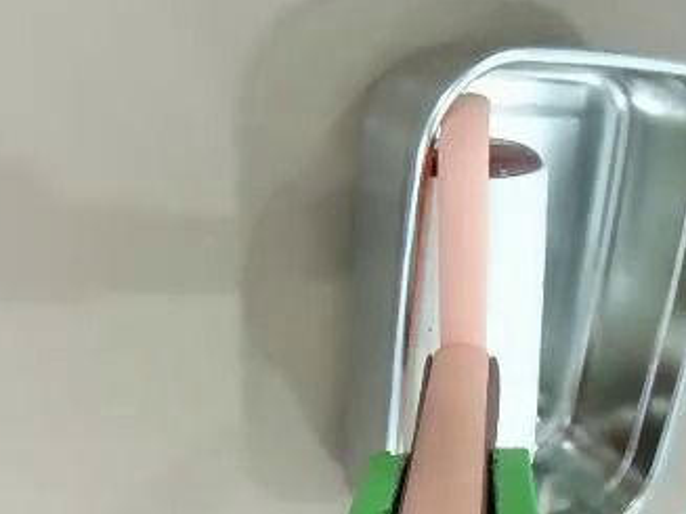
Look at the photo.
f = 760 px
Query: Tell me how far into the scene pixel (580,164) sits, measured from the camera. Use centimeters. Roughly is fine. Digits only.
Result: 28
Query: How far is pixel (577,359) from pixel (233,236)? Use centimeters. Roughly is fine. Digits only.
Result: 16
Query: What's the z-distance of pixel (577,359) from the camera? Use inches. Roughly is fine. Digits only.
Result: 12
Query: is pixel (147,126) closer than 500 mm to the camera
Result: yes
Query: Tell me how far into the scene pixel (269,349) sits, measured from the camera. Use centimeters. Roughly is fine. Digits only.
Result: 25
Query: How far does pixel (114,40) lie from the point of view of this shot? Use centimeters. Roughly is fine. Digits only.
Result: 20
